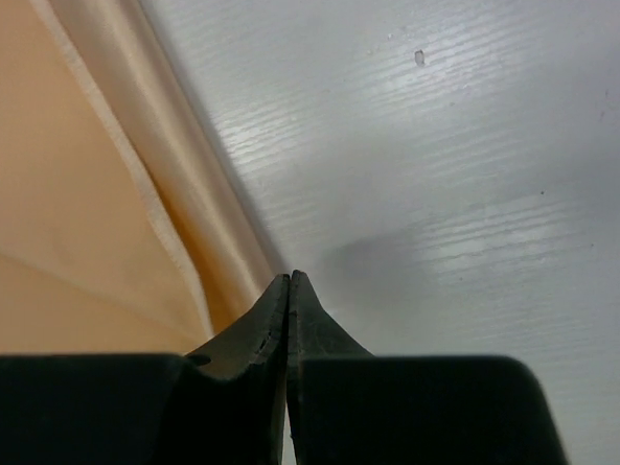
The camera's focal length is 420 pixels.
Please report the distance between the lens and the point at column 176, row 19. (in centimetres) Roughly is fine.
16 cm
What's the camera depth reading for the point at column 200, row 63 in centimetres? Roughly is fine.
16 cm
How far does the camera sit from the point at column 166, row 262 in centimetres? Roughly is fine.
18 cm
